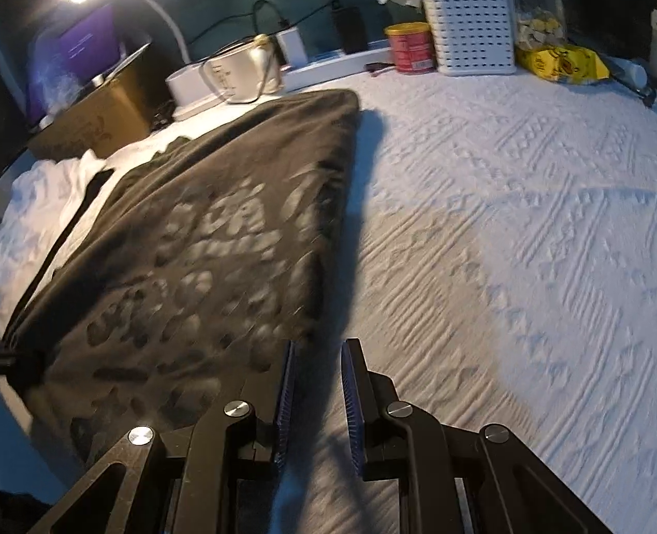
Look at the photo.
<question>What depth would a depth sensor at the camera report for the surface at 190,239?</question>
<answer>About 19.3 cm.</answer>
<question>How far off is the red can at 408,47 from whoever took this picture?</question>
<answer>About 30.8 cm.</answer>
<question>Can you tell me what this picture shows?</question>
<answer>A black two-jawed gripper reaches over a surface covered in white textured cloth, where a dark fabric bag with worn printing lies on the left and a white perforated basket, a red can, a yellow packet, cables and other items sit toward the back.</answer>
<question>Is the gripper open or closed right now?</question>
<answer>The gripper is open, with a gap between its two jaws.</answer>
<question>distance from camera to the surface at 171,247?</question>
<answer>About 19.1 cm.</answer>
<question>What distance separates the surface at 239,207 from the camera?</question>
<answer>About 20.2 cm.</answer>
